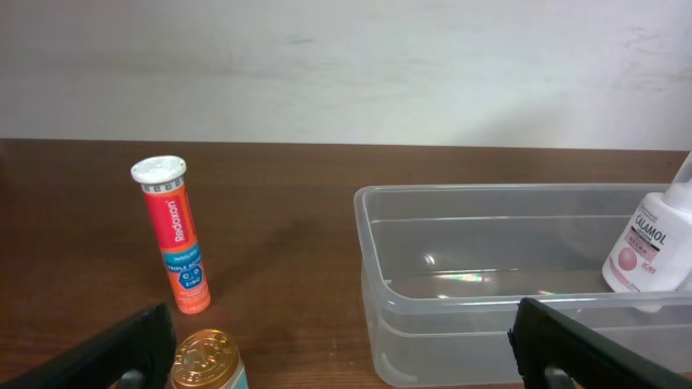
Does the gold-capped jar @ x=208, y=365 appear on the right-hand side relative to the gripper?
no
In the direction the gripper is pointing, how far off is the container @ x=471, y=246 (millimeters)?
213 millimeters
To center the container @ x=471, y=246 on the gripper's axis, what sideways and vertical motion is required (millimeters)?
121 millimeters to the right, then 123 millimeters down
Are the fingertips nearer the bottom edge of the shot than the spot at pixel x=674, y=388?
no
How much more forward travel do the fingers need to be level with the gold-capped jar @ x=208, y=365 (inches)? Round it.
3 inches
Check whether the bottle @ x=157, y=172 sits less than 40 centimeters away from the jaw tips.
yes
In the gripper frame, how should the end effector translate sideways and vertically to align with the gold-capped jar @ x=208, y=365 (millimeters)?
82 millimeters to the left, then 110 millimeters down
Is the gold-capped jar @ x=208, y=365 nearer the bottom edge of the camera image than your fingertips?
yes
